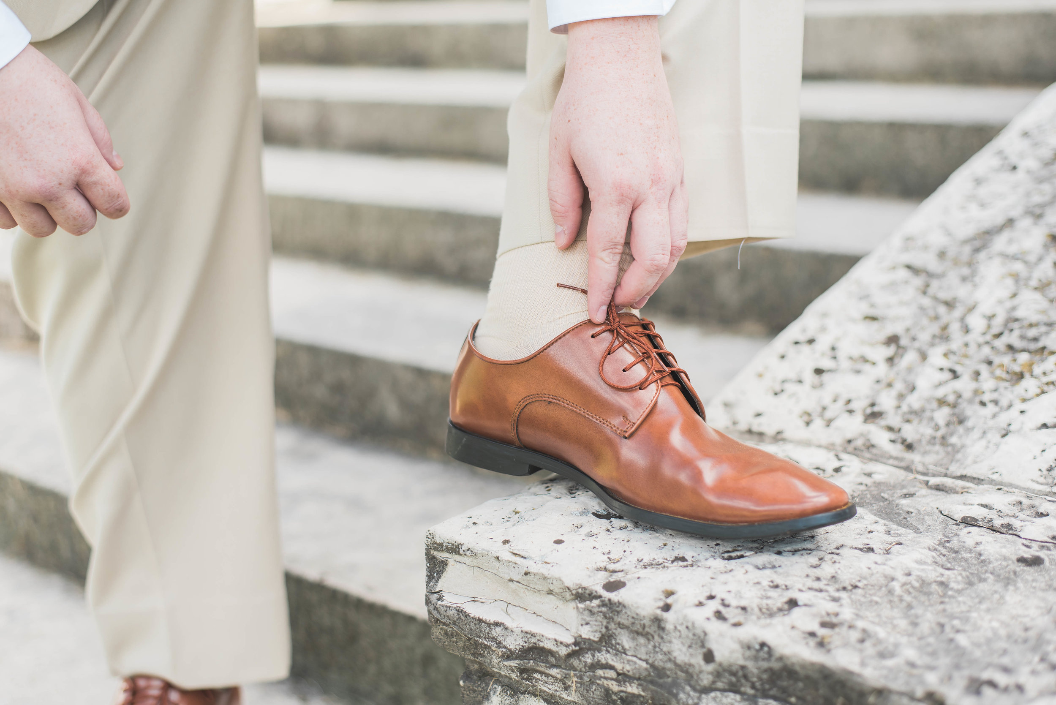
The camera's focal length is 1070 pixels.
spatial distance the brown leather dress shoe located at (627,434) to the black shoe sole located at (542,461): 89 mm
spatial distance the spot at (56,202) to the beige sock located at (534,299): 314 mm
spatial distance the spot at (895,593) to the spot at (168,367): 583 mm
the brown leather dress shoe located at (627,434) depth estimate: 701 mm
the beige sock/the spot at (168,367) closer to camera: The beige sock
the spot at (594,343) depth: 721 mm
